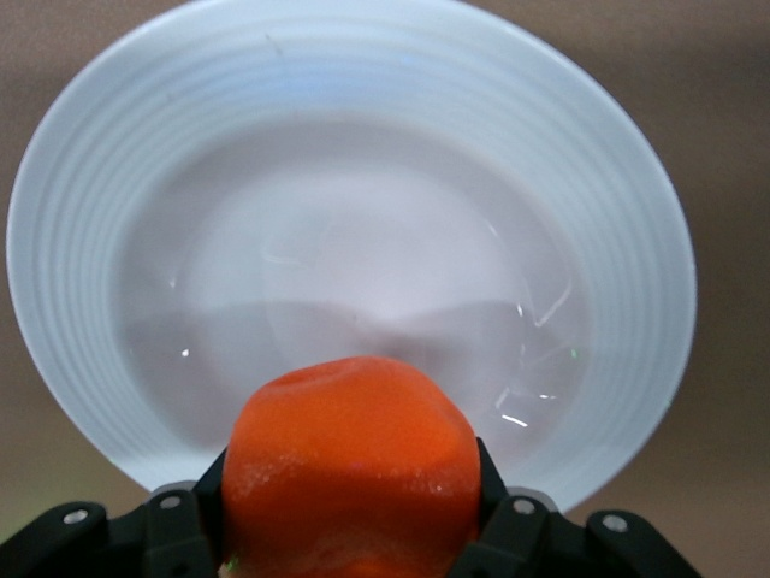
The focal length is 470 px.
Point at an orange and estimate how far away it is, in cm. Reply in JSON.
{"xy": [351, 476], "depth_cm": 11.3}
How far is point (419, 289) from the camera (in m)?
0.16
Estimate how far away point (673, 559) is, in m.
0.09
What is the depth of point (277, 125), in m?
0.13
